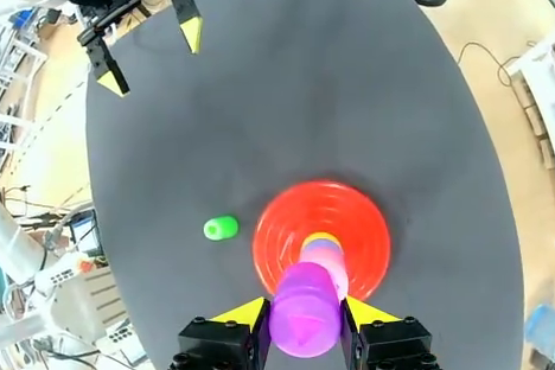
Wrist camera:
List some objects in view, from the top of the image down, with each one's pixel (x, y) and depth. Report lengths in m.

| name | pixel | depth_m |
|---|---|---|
| red plate | [302, 210] | 0.294 |
| green plastic cup | [221, 228] | 0.271 |

